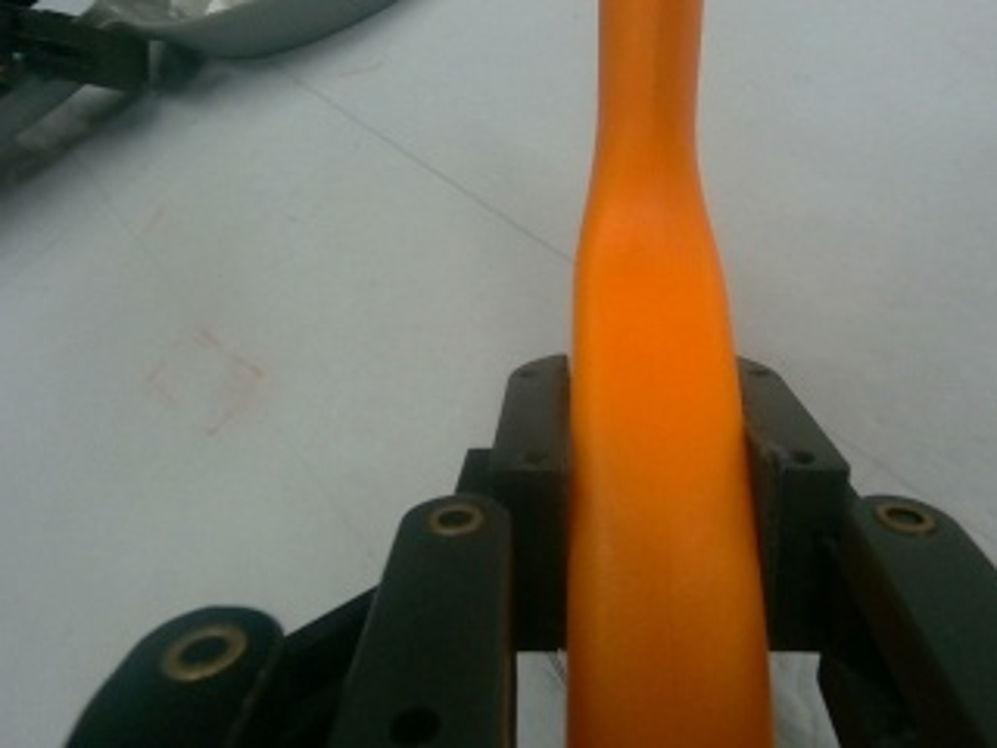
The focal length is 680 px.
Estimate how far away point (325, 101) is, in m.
0.270
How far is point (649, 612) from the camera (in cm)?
7.3
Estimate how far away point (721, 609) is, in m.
0.074
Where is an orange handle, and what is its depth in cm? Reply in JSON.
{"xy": [665, 637], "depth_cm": 7.2}
